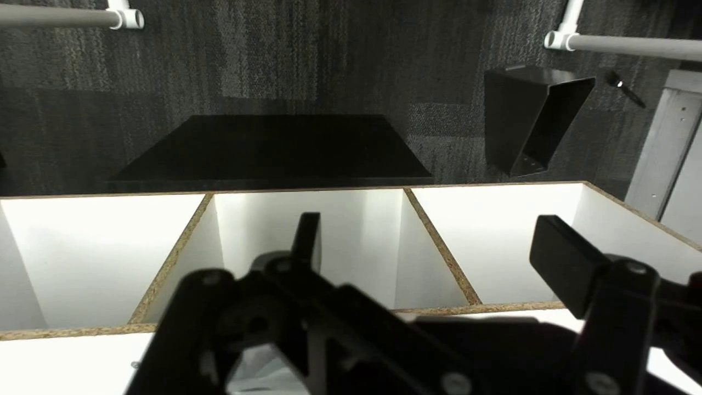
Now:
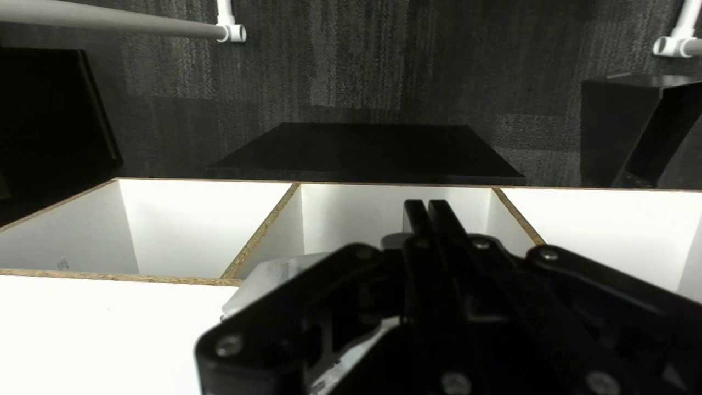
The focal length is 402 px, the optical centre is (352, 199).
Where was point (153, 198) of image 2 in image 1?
[46, 218]
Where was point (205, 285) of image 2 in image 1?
[111, 334]
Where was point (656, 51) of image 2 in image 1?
[546, 44]
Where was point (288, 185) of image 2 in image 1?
[201, 197]
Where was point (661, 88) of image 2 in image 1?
[549, 85]
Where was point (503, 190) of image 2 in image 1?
[413, 190]
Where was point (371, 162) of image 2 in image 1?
[287, 165]
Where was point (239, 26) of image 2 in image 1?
[134, 11]
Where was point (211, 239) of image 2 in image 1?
[120, 256]
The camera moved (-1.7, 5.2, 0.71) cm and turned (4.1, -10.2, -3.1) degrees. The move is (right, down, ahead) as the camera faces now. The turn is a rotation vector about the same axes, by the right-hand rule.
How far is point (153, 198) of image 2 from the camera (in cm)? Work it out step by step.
Match in image 1: (46, 218)
Lens distortion: small
With the camera's turn undone = (46, 218) rotated by (-4.1, 10.2, 3.1) degrees = (144, 230)
Disparity in y = 230 - 198 = 32 px
Pixels from centre = 230 - 199 = 31 px
Depth = (focal length · move down - pixels from centre · move ahead) / disparity = (402 · 5.2 - 31 · 0.71) / 32 = (2090.4 - 22.01) / 32 = 2068.39 / 32 = 64.6 cm
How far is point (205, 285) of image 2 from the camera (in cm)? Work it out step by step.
Match in image 1: (111, 334)
Lens distortion: small
With the camera's turn undone = (111, 334) rotated by (-4.1, 10.2, 3.1) degrees = (188, 343)
Disparity in y = 343 - 285 = 58 px
Pixels from centre = 343 - 199 = 144 px
Depth = (focal length · move down - pixels from centre · move ahead) / disparity = (402 · 5.2 - 144 · 0.71) / 58 = (2090.4 - 102.24) / 58 = 1988.16 / 58 = 34.3 cm
